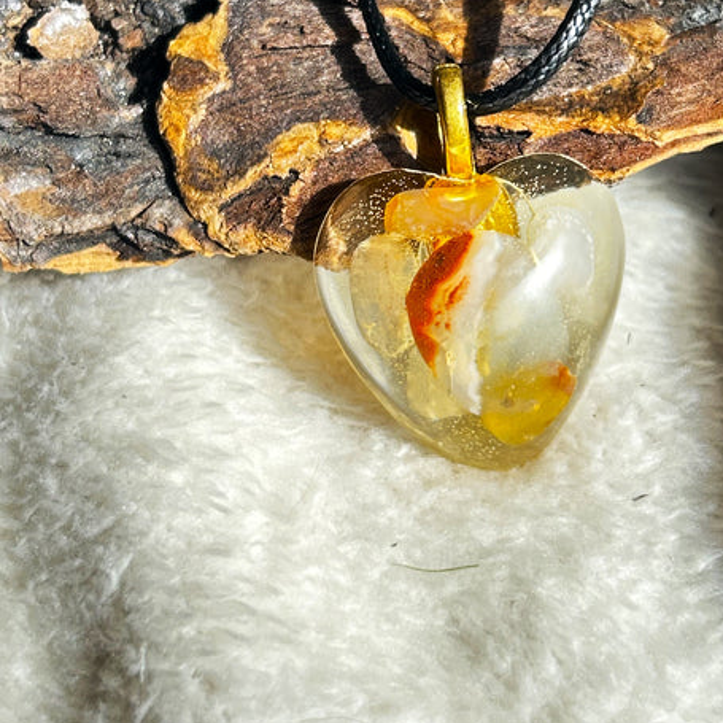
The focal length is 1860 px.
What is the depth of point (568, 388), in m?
0.145
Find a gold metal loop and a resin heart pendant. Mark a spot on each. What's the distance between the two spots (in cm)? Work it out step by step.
Gold metal loop: at (453, 121), depth: about 14.3 cm
Resin heart pendant: at (474, 291), depth: about 14.3 cm
Difference across the image: about 1.3 cm
Depth difference = 14.3 - 14.3 = 0.0 cm
Straight-line distance = sqrt(difference across the image^2 + depth difference^2) = sqrt(1.3^2 + 0.0^2) = 1.3 cm
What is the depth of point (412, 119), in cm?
15.1
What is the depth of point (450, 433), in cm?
14.6
